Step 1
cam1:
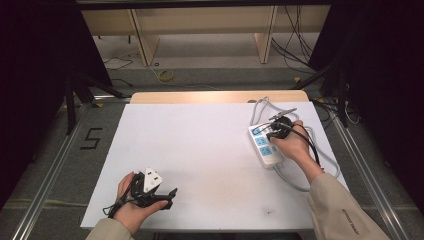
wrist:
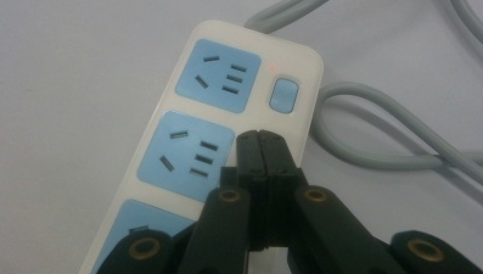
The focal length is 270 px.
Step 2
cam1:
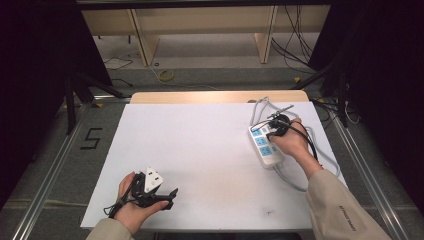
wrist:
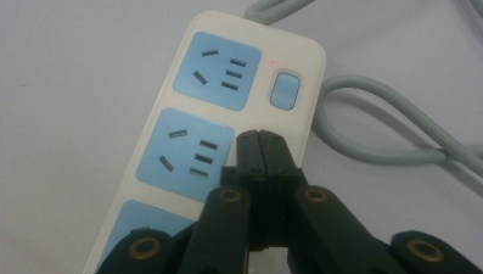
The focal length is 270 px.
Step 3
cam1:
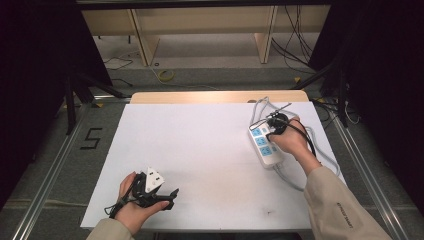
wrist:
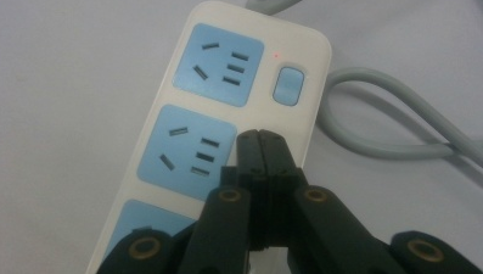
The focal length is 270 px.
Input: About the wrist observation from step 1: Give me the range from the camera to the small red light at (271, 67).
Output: 13.2 cm.
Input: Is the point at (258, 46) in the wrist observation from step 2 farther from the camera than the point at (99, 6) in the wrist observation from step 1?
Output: Nope.
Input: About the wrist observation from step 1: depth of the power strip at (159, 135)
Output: 11.6 cm.
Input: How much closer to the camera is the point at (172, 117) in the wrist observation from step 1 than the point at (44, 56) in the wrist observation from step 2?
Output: 3.2 cm.
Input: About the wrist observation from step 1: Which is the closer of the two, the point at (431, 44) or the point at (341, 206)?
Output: The point at (341, 206).
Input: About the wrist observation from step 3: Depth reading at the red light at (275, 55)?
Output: 12.2 cm.
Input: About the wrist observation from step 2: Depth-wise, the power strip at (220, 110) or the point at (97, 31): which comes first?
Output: The power strip at (220, 110).
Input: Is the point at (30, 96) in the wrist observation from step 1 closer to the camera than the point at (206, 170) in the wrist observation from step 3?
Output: Nope.
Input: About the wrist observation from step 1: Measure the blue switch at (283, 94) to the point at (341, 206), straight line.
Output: 7.1 cm.
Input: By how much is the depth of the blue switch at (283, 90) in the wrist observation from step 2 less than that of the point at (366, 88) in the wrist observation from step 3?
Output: 2.7 cm.
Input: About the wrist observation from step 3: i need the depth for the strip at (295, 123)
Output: 11.6 cm.
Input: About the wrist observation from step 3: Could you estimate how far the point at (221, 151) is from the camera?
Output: 11.1 cm.
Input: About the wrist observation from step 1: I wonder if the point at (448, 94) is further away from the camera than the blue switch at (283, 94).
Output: Yep.
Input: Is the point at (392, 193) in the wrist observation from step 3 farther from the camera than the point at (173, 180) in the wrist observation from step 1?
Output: Yep.
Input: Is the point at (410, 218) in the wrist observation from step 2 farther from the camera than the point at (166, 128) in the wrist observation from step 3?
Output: Yep.
